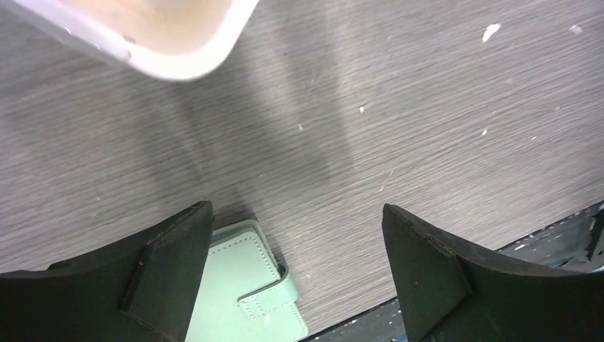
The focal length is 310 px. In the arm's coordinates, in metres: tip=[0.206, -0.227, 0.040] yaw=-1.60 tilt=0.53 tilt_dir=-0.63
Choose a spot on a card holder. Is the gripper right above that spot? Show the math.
Card holder: pixel (246, 309)
Going straight down, the gripper lands at: (281, 186)
Offset right in the image: about -0.027 m
Offset up in the image: about -0.079 m
Image right, in the arm's axes = (cos(yaw), sin(yaw)) = (cos(-1.60), sin(-1.60)) = (-0.029, -1.000)
Image up, in the arm's axes = (-sin(yaw), cos(yaw)) = (1.000, -0.029)
Move = offset right * image right + offset up * image up = -0.027 * (-0.029, -1.000) + (-0.079) * (1.000, -0.029) = (-0.078, 0.029) m
New position = tip + move = (0.206, -0.227) + (-0.078, 0.029) = (0.128, -0.198) m
Length of the move = sqrt((-0.078)^2 + 0.029^2) = 0.083 m
Lined up (within 0.02 m)? 0.083 >= 0.02, so no
